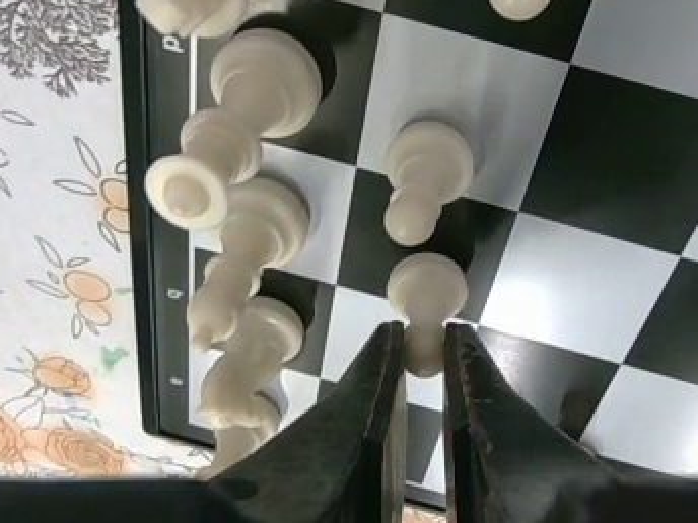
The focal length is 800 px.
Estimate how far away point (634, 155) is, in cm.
13.8
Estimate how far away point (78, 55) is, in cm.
16.5
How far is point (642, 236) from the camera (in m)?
0.148
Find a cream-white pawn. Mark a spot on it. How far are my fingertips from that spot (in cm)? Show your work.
Where the fingertips would meet: at (420, 347), depth ≈ 14.9 cm
Cream-white pawn: at (429, 284), depth ≈ 15.3 cm
Ahead = object depth - fingertip depth = 15.3 - 14.9 = 0.4 cm
Right of the fingertips ≈ 0.2 cm
Down from the fingertips ≈ -1.1 cm
Straight-line distance = √(ahead² + right² + down²) = √(0.4² + 0.2² + (-1.1)²) = 1.2 cm
